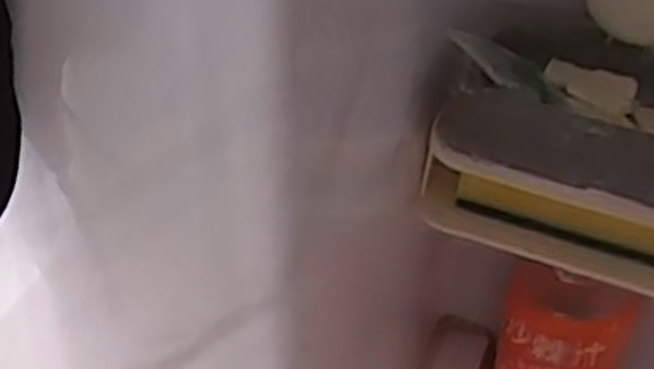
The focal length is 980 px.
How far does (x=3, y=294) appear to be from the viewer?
360 mm

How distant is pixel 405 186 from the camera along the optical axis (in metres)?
0.44

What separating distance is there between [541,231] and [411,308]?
0.16 m

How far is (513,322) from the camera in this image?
508 millimetres

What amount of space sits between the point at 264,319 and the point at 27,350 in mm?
117

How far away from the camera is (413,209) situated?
1.475 feet

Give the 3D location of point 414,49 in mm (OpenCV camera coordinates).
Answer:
(35, -55, 417)

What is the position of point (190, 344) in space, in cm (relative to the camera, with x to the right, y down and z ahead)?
(-4.7, 5.5, 33.3)

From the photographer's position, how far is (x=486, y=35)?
441 mm

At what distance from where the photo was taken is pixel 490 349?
22.12 inches

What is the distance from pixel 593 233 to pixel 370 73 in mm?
115

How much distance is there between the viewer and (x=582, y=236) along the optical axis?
0.43 meters

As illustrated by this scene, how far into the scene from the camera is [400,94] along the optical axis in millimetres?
420

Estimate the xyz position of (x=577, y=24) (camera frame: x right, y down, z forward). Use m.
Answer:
(0.109, -0.070, 0.455)

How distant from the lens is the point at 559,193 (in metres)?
0.41
